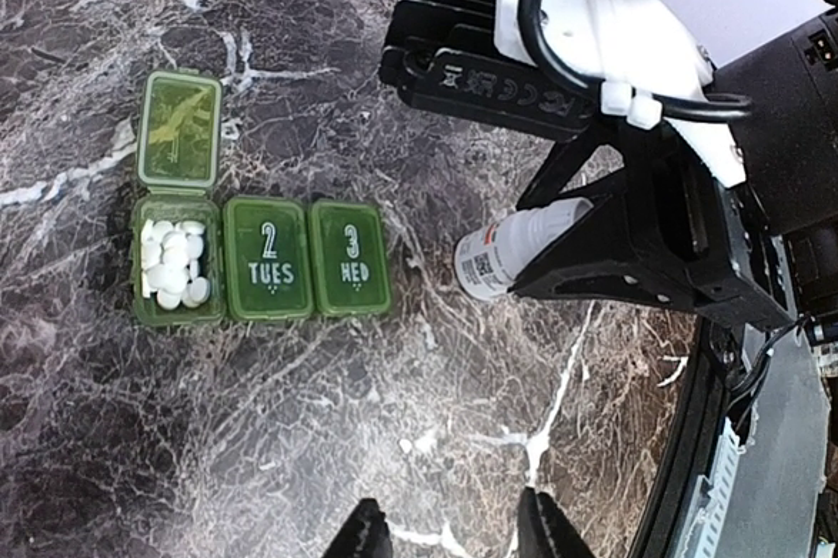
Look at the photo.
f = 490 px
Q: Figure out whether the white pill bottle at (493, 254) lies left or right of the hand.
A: Right.
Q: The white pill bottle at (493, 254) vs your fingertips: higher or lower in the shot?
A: Higher.
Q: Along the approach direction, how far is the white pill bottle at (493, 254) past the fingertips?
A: About 0.127 m.
